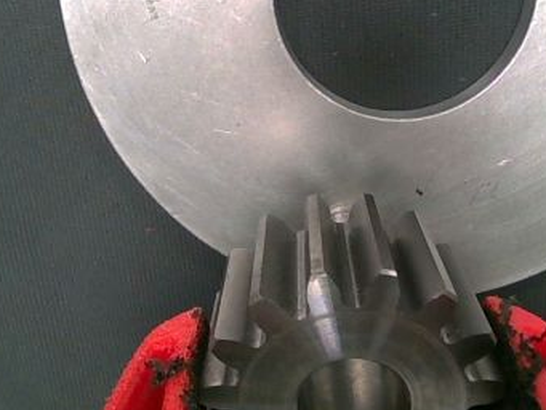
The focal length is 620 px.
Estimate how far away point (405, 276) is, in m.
0.088
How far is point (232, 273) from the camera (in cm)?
9.5
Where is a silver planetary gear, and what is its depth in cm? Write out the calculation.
Position in the image: (351, 362)
Opposite edges: (212, 325), (501, 385)
Apparent span = sqrt((501 - 212)^2 + (385 - 325)^2) = 295 px
Physical span ≈ 3.9 cm
Depth = focal length * physical span / apparent span = 620 * 3.9 / 295 = 8.2 cm
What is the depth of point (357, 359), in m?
0.084
